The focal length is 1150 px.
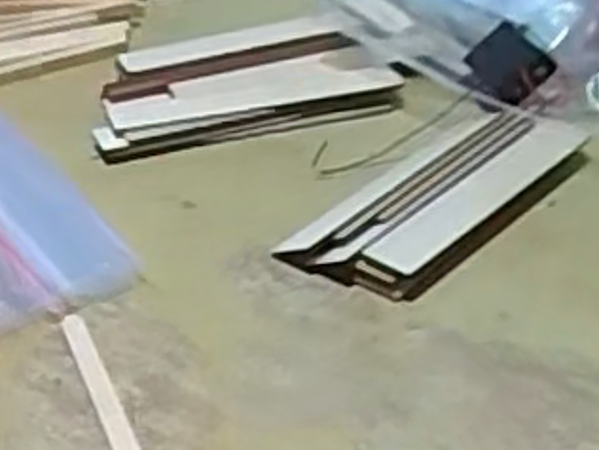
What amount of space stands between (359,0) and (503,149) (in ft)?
0.552

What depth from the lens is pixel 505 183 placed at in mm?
564

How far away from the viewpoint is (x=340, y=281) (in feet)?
1.666

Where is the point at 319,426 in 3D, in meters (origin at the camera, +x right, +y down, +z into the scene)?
(0.007, 0.075, 0.430)

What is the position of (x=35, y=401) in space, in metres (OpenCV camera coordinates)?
(-0.103, 0.069, 0.439)

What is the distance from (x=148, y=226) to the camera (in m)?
0.541

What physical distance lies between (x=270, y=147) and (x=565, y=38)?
17.7cm

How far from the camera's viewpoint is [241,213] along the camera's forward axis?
550 mm

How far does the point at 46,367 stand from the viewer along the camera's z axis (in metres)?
0.453

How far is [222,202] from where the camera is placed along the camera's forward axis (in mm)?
562

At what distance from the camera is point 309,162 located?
1.951 ft

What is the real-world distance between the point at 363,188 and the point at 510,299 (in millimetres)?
101

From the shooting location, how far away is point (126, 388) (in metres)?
0.444

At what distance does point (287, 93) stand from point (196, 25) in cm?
12.4

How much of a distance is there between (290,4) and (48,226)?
0.957 ft

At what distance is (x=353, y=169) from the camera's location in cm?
58.6

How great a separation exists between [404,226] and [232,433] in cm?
14.1

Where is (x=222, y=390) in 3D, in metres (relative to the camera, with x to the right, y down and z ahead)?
(-0.030, 0.064, 0.447)
